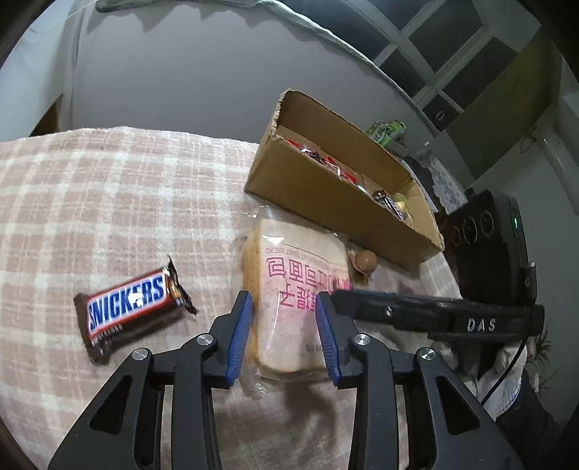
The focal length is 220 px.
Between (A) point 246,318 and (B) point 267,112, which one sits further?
(B) point 267,112

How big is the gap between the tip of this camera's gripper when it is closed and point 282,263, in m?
0.02

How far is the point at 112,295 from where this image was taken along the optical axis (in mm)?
88

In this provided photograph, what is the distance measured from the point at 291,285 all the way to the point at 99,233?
136mm

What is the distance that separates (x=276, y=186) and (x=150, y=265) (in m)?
0.12

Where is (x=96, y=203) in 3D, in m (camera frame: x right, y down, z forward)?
(-0.139, -0.027, 0.119)

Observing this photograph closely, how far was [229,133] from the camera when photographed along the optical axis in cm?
64.6

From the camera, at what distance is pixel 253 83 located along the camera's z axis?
512mm

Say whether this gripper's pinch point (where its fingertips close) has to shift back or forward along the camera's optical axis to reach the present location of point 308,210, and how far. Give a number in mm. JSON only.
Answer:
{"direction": "forward", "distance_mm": 78}

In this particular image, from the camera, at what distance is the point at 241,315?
9.8 cm

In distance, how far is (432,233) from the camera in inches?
10.47

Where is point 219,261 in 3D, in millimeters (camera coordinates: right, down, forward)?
(-47, 15, 153)

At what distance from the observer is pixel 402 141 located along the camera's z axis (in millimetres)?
855

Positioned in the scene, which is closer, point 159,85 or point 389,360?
point 389,360

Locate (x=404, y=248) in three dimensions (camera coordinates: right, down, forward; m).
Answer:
(0.140, 0.009, 0.236)

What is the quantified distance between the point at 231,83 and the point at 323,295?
61.7 centimetres

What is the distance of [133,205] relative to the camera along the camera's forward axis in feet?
0.45

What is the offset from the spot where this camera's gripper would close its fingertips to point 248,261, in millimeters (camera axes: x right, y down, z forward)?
(-23, -21, 10)

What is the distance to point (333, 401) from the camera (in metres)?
0.13

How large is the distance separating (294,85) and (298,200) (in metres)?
0.56

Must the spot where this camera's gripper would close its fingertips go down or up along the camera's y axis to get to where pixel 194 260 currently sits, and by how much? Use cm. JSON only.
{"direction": "up", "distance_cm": 2.1}

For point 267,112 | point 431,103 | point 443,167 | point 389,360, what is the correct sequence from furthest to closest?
1. point 431,103
2. point 443,167
3. point 267,112
4. point 389,360

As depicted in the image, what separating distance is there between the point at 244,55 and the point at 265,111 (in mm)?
211

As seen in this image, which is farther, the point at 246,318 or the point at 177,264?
the point at 177,264

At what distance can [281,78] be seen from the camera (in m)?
0.52

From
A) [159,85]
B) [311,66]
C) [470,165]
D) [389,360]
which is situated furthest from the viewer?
[470,165]

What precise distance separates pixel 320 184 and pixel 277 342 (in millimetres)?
126
